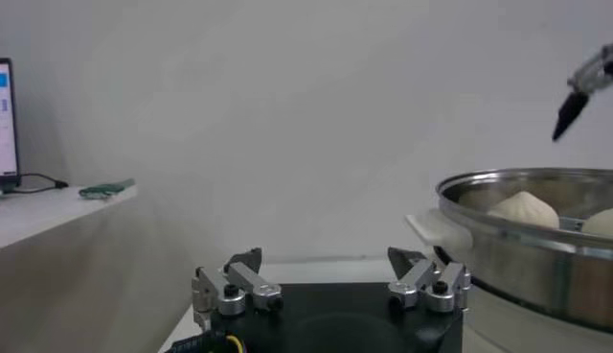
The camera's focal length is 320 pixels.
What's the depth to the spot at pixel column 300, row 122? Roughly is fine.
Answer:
Roughly 65 centimetres.
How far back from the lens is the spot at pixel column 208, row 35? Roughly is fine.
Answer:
Roughly 63 centimetres.
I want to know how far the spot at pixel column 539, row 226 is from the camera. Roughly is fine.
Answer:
Roughly 24 centimetres.
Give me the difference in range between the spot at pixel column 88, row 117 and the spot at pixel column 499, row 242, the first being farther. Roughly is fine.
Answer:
Roughly 41 centimetres.
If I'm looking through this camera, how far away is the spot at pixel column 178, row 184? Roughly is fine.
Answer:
Roughly 69 centimetres.
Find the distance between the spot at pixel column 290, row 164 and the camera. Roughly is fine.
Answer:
Roughly 67 centimetres.
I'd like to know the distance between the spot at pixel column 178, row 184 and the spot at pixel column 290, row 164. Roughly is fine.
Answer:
Roughly 25 centimetres.
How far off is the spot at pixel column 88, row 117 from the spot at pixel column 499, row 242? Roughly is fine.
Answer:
Roughly 79 centimetres.
